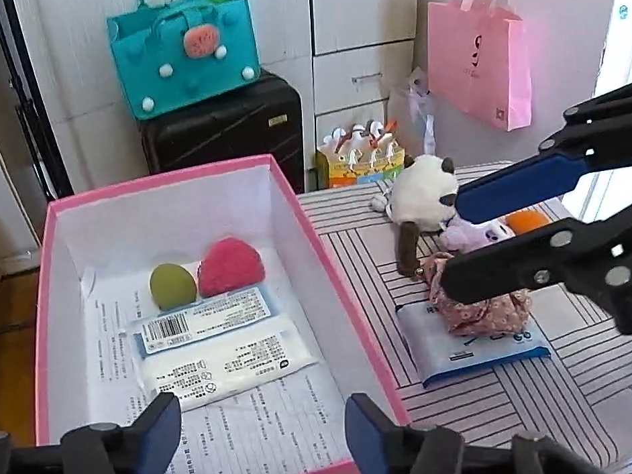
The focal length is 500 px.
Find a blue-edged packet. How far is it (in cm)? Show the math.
Pixel: (200, 319)
Edges: (138, 374), (293, 323)
Size in pixels = √((293 − 138)² + (374 − 323)²) = 163 px
Actual size ≈ 13.2 cm
Depth = focal length × actual size / size in pixels = 500 × 13.2 / 163 = 40.5 cm
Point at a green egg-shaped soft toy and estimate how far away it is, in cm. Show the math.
Pixel: (172, 283)
Edges: (150, 292), (194, 278)
Size in pixels = √((194 − 150)² + (292 − 278)²) = 46 px
Actual size ≈ 4.2 cm
Depth = focal length × actual size / size in pixels = 500 × 4.2 / 46 = 45.7 cm
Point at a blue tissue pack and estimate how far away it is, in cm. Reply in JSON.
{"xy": [489, 352], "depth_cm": 38.6}
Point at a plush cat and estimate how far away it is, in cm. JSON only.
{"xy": [418, 194], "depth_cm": 47.8}
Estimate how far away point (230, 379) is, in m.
0.379
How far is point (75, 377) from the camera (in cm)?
37.3
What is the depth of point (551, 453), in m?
0.083
